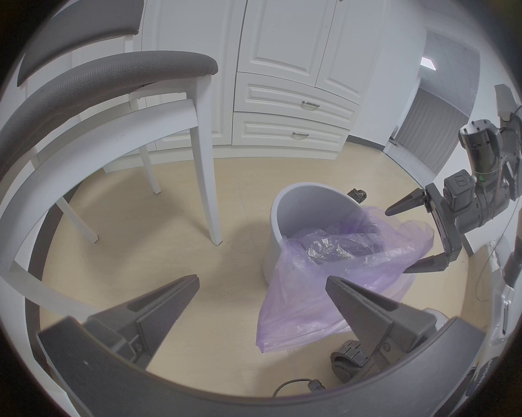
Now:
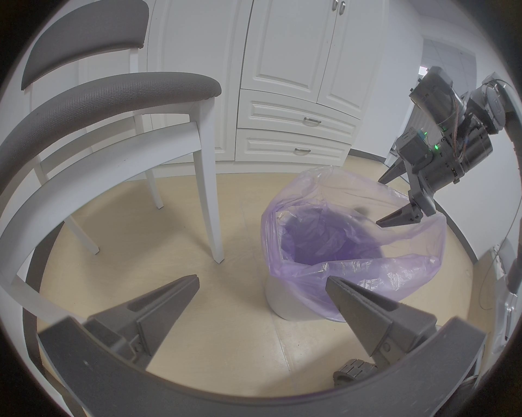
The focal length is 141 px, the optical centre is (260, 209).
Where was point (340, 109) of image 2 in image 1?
[339, 93]
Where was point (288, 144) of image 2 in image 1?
[286, 127]
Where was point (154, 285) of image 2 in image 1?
[153, 269]
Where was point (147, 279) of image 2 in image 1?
[147, 263]
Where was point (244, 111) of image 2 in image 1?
[241, 94]
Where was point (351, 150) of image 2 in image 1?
[349, 136]
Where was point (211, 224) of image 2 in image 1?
[209, 203]
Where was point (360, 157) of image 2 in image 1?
[358, 143]
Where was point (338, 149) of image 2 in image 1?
[336, 135]
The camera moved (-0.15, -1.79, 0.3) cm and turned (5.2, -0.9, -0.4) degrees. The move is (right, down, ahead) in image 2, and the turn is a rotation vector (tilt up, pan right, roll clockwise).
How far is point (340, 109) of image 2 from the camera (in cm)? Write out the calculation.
Same point in image 1: (339, 93)
Lens distortion: too large to triangulate
Depth by eye ≈ 63.7 cm
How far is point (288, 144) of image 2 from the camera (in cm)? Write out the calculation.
Same point in image 1: (286, 127)
Lens distortion: too large to triangulate
Depth by eye ≈ 74.4 cm
